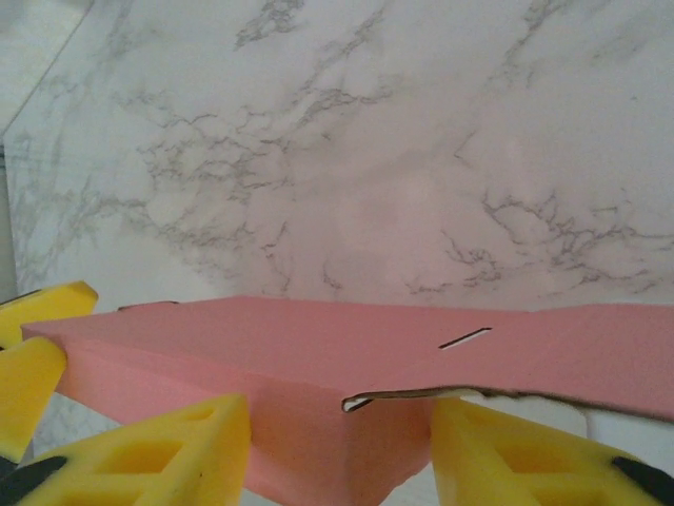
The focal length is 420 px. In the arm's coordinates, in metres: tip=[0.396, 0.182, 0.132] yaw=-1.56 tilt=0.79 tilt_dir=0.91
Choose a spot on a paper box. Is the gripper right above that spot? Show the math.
Paper box: at (310, 363)
Going straight down, the gripper lands at: (339, 416)
Gap right in the image ≈ -0.018 m
Gap up in the image ≈ 0.008 m
Image right, in the arm's axes = (cos(yaw), sin(yaw)) = (cos(-1.56), sin(-1.56)) = (0.011, -1.000)
Image up, in the arm's axes = (-sin(yaw), cos(yaw)) = (1.000, 0.011)
Move = gap right × image right + gap up × image up = -0.018 × (0.011, -1.000) + 0.008 × (1.000, 0.011) = (0.008, 0.018) m
New position = tip + move = (0.396, 0.182) + (0.008, 0.018) = (0.404, 0.200) m
Distance to move = √(0.008² + 0.018²) = 0.01970 m
Lined up (within 0.02 m)? 0.01970 < 0.02, so yes
